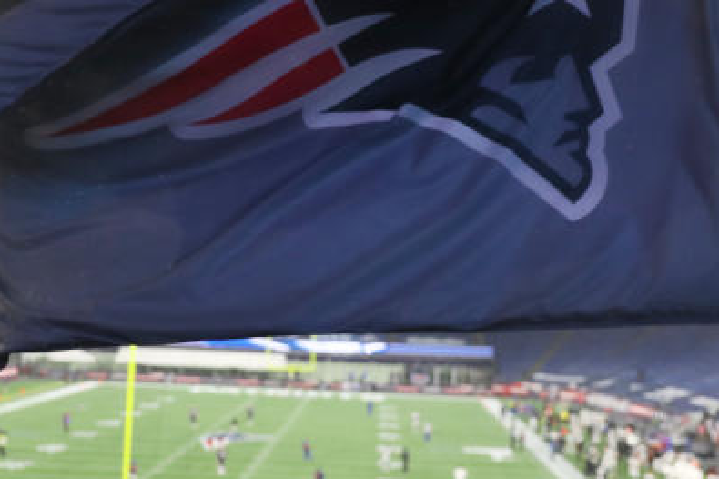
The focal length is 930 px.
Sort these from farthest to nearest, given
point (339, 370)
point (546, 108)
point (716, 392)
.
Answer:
point (339, 370)
point (716, 392)
point (546, 108)

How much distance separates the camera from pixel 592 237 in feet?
9.59

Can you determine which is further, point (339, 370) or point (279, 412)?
point (339, 370)

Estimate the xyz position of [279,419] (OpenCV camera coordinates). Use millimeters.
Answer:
(-3377, 7378, 38609)

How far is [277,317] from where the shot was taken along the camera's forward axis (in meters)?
3.11

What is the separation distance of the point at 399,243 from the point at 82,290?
1141 millimetres

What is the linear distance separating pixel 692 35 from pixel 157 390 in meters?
46.9

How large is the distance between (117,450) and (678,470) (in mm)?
16828

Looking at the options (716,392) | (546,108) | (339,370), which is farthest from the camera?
(339,370)

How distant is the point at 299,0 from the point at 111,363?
164 ft

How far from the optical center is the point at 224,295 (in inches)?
123

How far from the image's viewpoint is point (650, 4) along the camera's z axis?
293 centimetres

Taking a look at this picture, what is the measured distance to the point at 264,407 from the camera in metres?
42.4

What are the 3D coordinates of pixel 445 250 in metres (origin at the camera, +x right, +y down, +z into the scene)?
(0.27, 0.03, 3.04)

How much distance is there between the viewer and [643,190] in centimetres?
290

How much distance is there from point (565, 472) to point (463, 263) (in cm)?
2784

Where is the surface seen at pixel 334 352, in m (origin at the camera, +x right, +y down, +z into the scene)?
(-1.58, 6.48, 54.32)

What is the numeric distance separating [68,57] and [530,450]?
1249 inches

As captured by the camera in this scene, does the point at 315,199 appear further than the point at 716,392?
No

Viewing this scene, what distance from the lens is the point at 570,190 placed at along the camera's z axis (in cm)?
295

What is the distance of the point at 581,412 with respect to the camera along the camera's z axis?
40989mm

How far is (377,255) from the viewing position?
309 centimetres

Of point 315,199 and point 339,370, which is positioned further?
point 339,370
